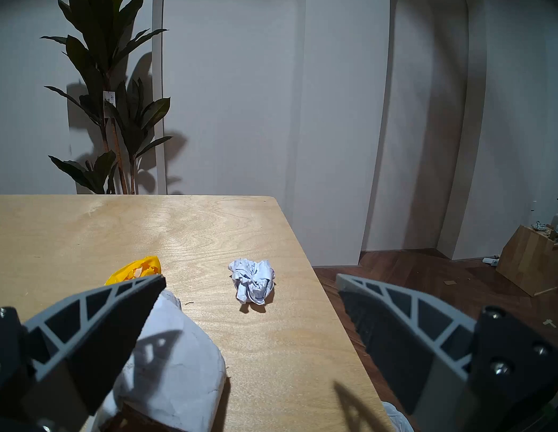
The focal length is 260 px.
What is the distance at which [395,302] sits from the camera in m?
0.089

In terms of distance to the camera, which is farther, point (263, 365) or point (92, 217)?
point (92, 217)

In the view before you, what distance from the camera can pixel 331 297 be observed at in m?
1.427

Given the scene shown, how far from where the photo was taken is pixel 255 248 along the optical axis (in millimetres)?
321

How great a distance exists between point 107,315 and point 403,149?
78.83 inches

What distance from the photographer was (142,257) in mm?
279

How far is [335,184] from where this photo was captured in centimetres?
158.0

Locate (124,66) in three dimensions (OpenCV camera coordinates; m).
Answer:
(-0.784, -0.772, 1.153)

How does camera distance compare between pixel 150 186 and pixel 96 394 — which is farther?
pixel 150 186

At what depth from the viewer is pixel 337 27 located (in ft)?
4.205

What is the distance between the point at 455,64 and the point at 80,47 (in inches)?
89.10

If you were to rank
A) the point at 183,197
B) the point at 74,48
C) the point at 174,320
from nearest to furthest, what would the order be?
the point at 174,320
the point at 183,197
the point at 74,48

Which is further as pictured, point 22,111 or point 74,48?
point 22,111

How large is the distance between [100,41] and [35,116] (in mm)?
869

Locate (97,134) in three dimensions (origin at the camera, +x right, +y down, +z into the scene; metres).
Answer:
(-0.983, -0.442, 1.242)

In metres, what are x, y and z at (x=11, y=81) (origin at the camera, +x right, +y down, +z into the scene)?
(-1.688, -0.854, 1.158)

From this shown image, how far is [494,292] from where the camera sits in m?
1.513

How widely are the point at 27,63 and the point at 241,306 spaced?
6.710ft

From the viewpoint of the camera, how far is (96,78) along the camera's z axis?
37.53 inches

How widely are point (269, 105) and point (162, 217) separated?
4.358 feet

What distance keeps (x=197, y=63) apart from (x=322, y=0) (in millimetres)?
773

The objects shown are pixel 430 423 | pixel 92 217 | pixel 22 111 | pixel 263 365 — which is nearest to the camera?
pixel 430 423

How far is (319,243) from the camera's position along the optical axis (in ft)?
5.565
